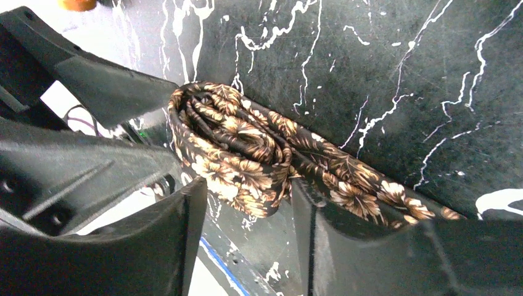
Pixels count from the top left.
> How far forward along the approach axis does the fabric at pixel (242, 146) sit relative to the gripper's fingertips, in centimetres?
approximately 1.5 cm
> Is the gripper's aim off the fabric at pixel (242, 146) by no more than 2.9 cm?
yes
